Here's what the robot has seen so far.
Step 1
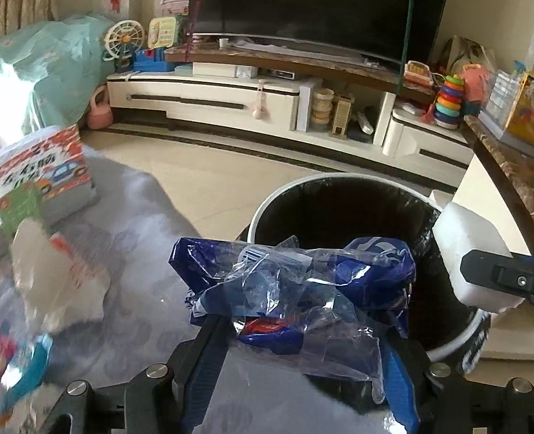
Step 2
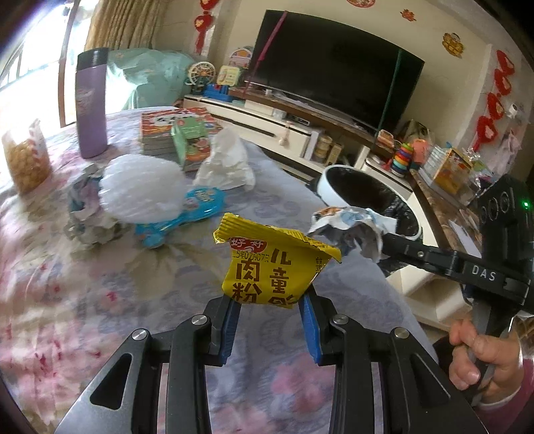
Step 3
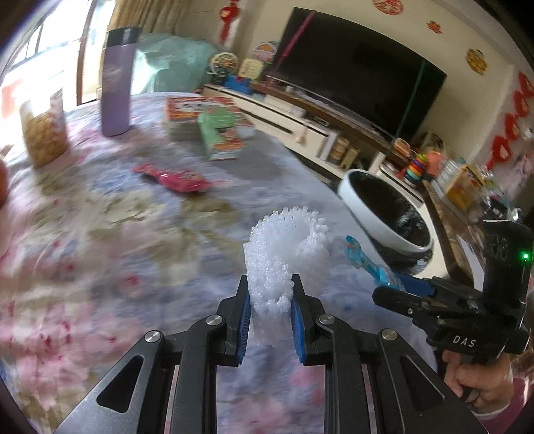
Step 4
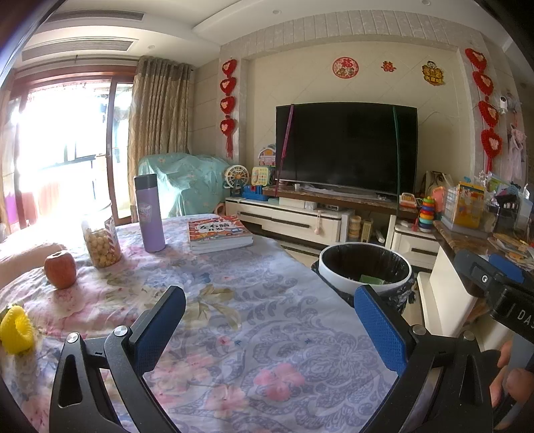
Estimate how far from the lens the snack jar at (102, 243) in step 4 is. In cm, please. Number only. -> 35.2
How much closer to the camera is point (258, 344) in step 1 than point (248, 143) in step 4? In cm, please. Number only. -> 196.2
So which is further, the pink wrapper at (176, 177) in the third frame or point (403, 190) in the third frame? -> point (403, 190) in the third frame
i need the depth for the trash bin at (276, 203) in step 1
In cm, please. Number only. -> 24.5
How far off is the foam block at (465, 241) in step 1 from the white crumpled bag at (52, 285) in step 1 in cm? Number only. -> 25.3
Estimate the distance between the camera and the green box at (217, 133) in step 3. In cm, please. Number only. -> 26.1
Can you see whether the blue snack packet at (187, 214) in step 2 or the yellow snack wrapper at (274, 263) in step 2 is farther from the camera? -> blue snack packet
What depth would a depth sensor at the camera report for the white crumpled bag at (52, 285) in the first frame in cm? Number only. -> 14.1
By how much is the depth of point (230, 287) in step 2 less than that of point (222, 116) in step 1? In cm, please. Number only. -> 120.4
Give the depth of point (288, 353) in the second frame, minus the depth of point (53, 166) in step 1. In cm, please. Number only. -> -13.7
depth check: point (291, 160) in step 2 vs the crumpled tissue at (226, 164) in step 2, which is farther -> point (291, 160) in step 2
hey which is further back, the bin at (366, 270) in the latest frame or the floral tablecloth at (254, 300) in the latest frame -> bin
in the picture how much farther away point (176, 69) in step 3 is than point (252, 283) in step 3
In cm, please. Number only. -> 97.5
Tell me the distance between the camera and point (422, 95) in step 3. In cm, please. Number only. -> 82.1
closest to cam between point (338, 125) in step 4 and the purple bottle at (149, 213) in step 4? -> purple bottle at (149, 213) in step 4
